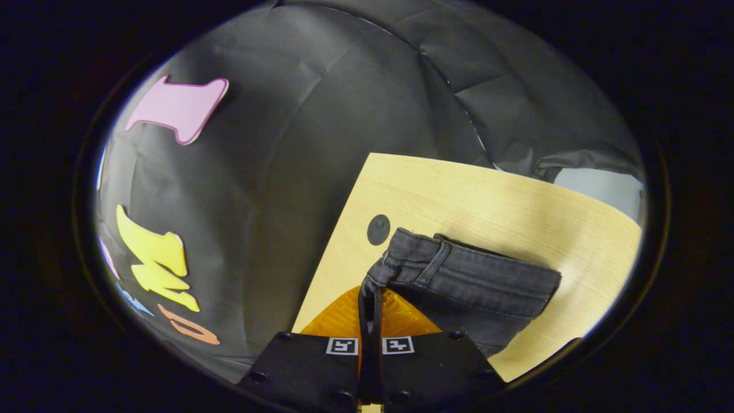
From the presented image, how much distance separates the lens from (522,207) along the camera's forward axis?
13.4 cm

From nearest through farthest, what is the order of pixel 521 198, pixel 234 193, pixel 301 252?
1. pixel 521 198
2. pixel 234 193
3. pixel 301 252

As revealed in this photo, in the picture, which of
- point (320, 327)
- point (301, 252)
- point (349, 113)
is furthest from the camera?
point (301, 252)

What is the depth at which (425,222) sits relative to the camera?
0.778 feet

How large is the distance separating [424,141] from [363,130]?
203 millimetres

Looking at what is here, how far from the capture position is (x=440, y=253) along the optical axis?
0.505 feet

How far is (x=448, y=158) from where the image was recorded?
0.565 m

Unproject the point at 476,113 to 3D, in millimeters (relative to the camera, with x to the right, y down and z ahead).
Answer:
(415, -427, 520)

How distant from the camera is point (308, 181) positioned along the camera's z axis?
1.097 feet

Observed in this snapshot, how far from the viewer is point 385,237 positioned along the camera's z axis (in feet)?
0.952

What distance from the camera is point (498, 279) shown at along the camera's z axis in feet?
0.386

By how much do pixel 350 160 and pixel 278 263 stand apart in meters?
0.294

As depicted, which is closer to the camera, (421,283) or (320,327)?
(320,327)

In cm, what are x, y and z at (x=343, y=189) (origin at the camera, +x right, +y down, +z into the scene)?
(-5.1, -5.3, 38.2)

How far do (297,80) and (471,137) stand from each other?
2.209ft

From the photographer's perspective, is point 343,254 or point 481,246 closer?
point 481,246

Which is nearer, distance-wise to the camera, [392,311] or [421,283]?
[392,311]

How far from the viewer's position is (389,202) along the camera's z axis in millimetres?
309

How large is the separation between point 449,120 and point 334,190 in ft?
1.543

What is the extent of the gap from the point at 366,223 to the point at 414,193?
0.384ft

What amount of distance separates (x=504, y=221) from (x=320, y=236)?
347 mm

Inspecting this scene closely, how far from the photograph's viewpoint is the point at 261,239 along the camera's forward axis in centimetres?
31.8

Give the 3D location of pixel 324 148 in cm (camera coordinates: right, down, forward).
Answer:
(-8.4, -13.6, 32.5)
